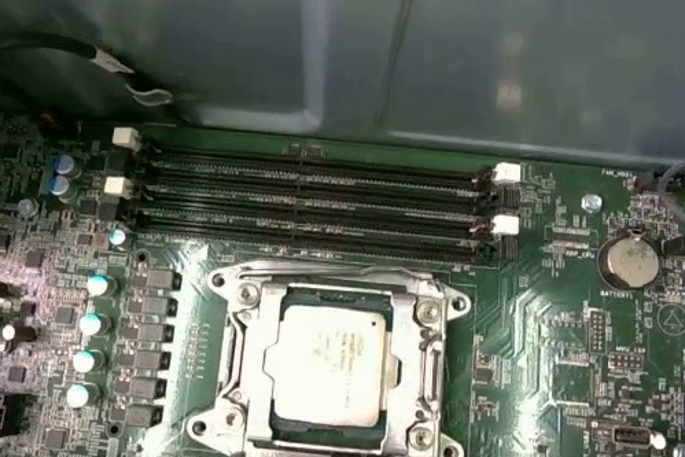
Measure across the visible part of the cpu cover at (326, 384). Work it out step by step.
True size ≈ 6.9 cm
Opposite edges: (322, 453), (334, 266)
Apparent size = sqrt((334 - 322)^2 + (453 - 266)^2) = 187 px
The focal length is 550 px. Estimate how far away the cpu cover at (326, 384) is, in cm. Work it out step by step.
Depth = focal length * true size / apparent size = 550 * 6.9 / 187 = 20.3 cm
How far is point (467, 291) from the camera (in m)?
0.214
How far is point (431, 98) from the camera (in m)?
0.188
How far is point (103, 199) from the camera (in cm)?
20.5
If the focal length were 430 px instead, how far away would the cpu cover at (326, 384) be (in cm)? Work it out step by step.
Depth = focal length * true size / apparent size = 430 * 6.9 / 187 = 15.9 cm
